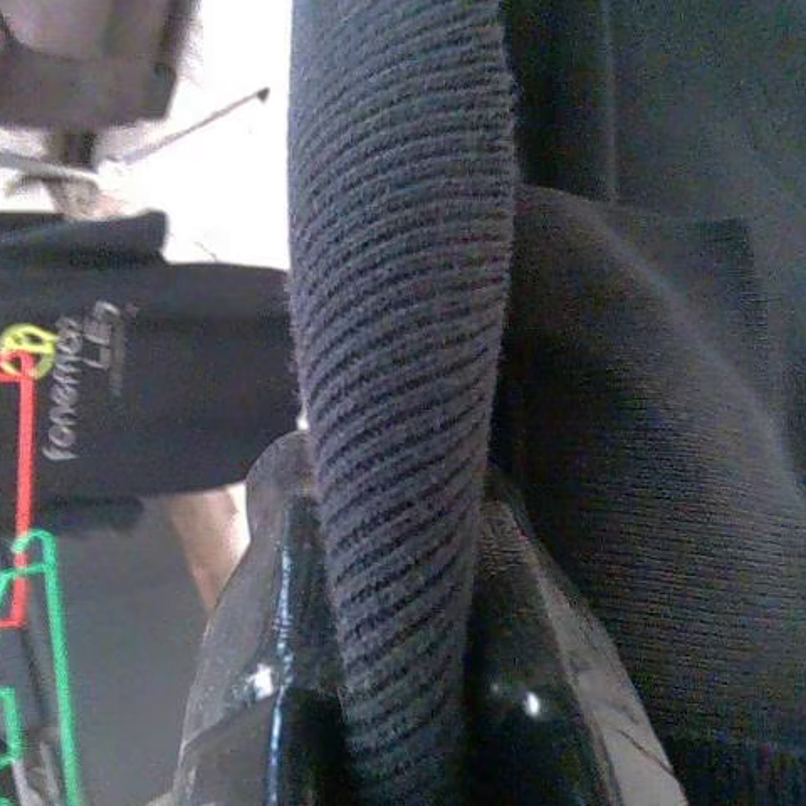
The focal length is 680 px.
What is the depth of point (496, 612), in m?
0.061
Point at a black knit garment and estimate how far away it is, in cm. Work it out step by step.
Location: (402, 84)
Endpoints: (304, 402), (491, 402)
Size in pixels = 491 - 304 = 187 px
Real size ≈ 1.7 cm
Distance from the camera = focal length * real size / size in pixels = 680 * 1.7 / 187 = 6.2 cm
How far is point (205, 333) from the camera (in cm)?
91.9
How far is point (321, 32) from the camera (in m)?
0.065
